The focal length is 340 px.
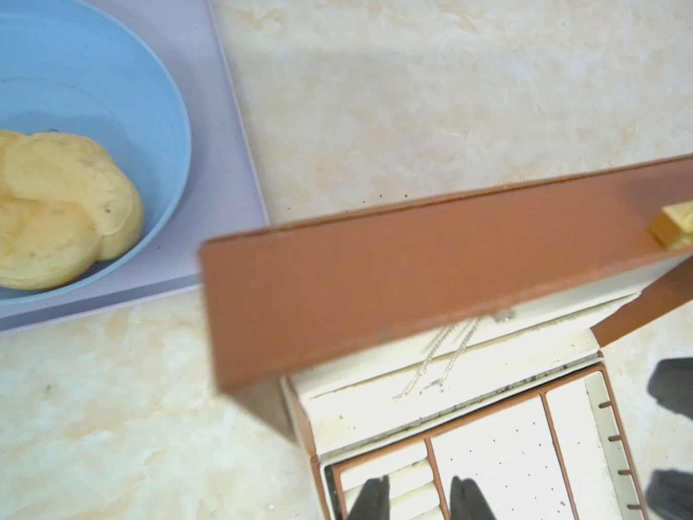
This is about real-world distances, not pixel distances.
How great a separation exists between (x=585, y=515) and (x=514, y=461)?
0.07 m

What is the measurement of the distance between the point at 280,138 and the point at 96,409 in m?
0.22

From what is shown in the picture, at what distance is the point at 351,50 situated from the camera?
0.33 metres

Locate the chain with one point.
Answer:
(428, 359)

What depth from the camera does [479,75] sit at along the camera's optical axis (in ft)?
1.12

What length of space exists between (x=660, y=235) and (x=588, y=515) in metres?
0.24

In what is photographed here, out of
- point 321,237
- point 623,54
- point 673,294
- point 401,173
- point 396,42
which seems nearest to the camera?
point 321,237

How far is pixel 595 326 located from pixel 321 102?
0.28 meters

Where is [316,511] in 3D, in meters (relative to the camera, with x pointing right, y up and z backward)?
(-0.021, -0.169, -0.240)

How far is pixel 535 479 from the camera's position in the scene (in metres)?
0.20

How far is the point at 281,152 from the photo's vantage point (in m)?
0.30

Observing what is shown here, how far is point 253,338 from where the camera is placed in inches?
2.33

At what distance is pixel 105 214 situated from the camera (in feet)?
0.77

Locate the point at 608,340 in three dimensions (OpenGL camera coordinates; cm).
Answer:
(19.1, -5.5, -21.7)

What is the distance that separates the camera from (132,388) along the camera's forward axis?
0.817 ft

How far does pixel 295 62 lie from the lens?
0.32 metres

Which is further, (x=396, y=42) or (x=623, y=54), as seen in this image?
(x=623, y=54)

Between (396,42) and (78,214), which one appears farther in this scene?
(396,42)
